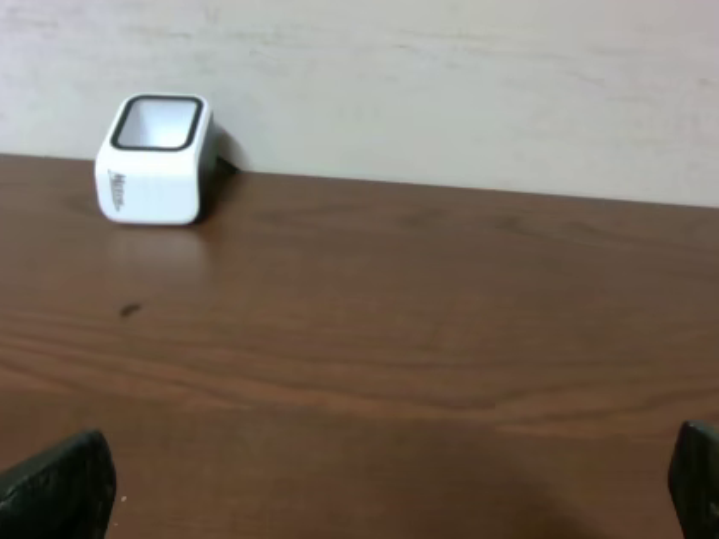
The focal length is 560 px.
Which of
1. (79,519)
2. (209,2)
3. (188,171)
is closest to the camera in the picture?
(79,519)

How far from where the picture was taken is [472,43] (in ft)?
1.738

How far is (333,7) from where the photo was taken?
52.7cm

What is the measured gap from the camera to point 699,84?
1.722 ft

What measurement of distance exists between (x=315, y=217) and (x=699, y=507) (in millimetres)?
468

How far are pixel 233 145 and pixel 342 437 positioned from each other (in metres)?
0.401

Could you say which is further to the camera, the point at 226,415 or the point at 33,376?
the point at 33,376

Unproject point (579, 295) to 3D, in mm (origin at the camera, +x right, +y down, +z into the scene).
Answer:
(175, 21, 431)

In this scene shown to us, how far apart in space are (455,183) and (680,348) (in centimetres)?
29.5

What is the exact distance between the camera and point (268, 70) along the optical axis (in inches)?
22.23

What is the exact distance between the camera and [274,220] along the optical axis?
521mm

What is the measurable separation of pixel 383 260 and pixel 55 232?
0.933 ft

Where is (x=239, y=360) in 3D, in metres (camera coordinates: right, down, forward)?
(-0.076, 0.058, 0.356)

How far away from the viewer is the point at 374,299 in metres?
0.419

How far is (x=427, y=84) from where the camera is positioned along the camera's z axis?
0.554 m

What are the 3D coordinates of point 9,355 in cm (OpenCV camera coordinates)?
(-21.9, 5.4, 35.3)

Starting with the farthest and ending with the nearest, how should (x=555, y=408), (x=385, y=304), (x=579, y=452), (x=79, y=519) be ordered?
(x=385, y=304) → (x=555, y=408) → (x=579, y=452) → (x=79, y=519)

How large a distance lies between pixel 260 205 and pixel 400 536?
0.367 m

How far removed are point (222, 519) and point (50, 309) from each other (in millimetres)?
221

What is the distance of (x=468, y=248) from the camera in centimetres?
49.3

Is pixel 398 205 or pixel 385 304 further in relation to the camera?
pixel 398 205

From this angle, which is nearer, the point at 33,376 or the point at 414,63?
the point at 33,376

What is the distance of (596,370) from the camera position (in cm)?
35.6
